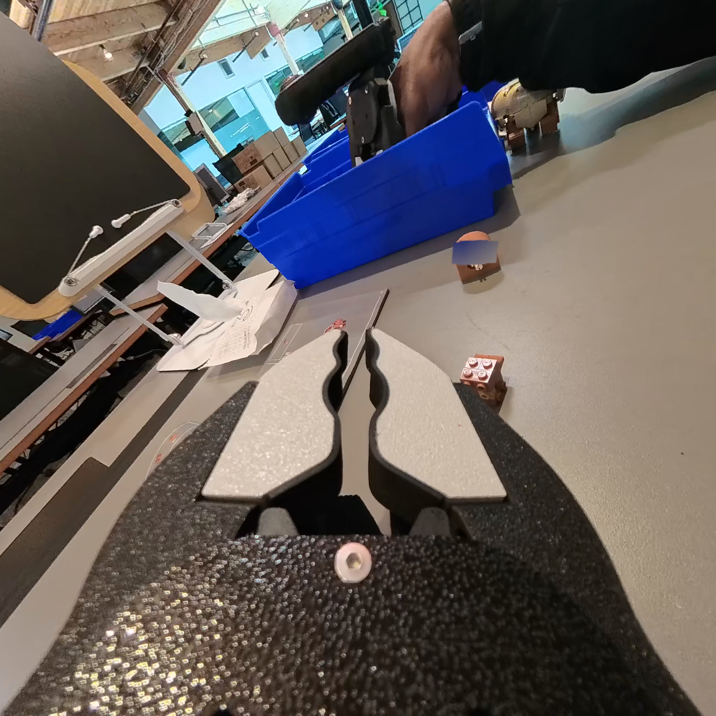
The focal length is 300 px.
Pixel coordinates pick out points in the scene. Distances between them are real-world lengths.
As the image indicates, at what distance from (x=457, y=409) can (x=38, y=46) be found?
2.365 feet

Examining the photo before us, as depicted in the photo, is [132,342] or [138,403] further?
[132,342]

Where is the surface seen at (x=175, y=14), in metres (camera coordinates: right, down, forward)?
(-2.967, -5.579, 4.883)

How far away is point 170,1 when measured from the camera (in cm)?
478.6

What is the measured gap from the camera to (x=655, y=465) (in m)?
0.12

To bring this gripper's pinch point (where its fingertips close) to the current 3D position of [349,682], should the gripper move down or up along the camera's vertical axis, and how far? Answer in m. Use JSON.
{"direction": "down", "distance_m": 0.051}

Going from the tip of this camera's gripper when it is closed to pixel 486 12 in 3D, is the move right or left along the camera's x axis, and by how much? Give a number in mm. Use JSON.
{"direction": "right", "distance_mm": 121}

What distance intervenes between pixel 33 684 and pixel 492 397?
0.17 m

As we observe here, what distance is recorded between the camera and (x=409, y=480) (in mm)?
66

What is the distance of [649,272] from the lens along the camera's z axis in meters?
0.18

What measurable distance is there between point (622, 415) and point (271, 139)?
3.08 meters

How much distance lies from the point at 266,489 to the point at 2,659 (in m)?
0.36

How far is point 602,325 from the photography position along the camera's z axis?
0.17 m

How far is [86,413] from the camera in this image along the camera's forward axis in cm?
160.4

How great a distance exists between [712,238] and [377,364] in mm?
226

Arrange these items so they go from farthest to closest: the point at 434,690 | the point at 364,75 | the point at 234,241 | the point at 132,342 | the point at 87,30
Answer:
the point at 87,30 > the point at 234,241 > the point at 132,342 > the point at 364,75 > the point at 434,690

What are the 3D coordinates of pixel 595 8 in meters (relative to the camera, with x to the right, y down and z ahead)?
(0.206, -0.303, 0.261)

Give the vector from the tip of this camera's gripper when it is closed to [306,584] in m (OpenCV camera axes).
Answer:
(-0.007, 0.046, -0.096)

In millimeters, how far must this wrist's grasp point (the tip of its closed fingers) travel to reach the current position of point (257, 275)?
479

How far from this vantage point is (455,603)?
0.04 m

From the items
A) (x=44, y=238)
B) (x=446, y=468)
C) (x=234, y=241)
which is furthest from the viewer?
(x=234, y=241)

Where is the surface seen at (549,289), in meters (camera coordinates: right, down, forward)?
(0.134, -0.048, 0.210)

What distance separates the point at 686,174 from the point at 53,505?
0.69 metres

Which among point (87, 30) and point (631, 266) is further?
point (87, 30)

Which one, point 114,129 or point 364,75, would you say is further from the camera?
point 114,129

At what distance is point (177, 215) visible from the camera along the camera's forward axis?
483 mm

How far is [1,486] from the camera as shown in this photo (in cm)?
115.0
